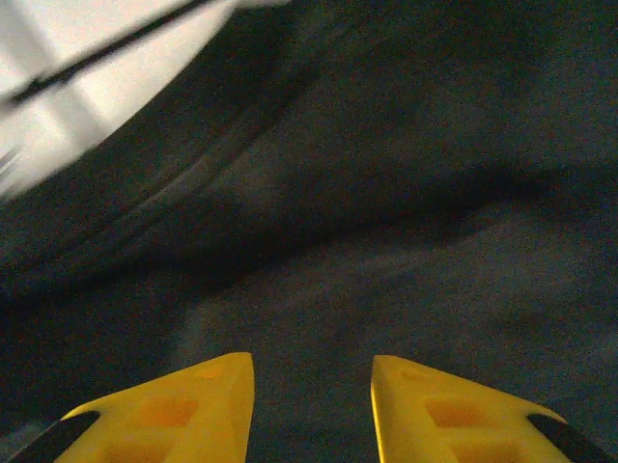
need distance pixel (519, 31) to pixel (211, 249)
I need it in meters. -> 0.123 meters or so.
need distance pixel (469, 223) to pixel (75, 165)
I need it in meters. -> 0.130 meters or so.
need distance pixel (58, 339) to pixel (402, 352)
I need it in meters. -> 0.118 meters or so.
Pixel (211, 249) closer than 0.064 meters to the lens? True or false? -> False.
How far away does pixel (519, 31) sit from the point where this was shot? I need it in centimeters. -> The depth is 12.5 centimeters.
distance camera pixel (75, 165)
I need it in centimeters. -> Depth: 10.4 centimeters.
